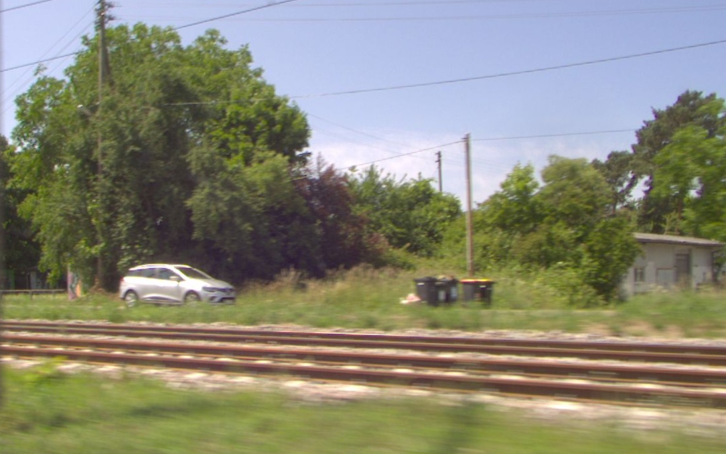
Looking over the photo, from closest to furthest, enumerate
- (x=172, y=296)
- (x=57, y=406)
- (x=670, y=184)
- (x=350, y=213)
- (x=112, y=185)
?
(x=57, y=406) < (x=172, y=296) < (x=112, y=185) < (x=670, y=184) < (x=350, y=213)

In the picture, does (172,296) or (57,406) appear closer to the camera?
(57,406)

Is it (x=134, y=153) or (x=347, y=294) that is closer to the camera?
(x=347, y=294)

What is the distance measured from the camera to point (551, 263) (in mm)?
33435

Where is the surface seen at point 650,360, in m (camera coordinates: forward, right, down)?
(8.65, 3.51, 1.61)

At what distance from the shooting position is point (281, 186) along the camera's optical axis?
87.8ft

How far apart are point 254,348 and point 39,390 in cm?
407

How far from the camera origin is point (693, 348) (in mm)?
9906

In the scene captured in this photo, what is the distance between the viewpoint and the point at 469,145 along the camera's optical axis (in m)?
26.7

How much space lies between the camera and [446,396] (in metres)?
6.10

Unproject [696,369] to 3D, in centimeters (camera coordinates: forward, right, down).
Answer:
(787, 367, 155)

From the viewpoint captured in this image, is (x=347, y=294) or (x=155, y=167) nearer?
(x=347, y=294)

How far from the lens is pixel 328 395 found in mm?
5932

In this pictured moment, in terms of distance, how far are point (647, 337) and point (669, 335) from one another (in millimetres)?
313

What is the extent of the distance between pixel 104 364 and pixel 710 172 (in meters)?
26.3

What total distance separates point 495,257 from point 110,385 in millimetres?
29334

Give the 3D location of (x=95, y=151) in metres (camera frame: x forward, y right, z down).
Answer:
(24.70, -10.38, -2.85)

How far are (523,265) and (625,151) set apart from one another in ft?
192

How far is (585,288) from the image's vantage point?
104 ft

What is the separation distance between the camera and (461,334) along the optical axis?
11.7 m

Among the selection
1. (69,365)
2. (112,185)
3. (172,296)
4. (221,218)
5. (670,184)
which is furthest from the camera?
(670,184)

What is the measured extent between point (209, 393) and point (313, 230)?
2217cm

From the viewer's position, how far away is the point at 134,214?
25027 mm
